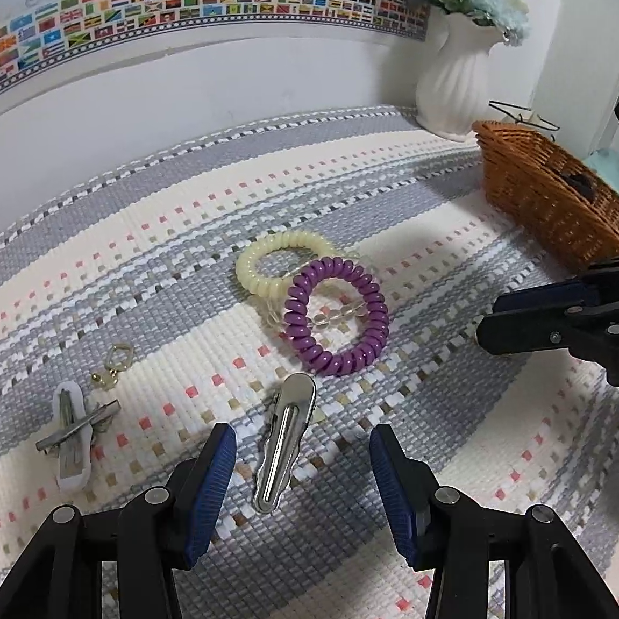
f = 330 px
Measured across, the silver hair clip comes to 13 mm.
The silver hair clip and the white vase differ in depth, and the closer of them is the silver hair clip.
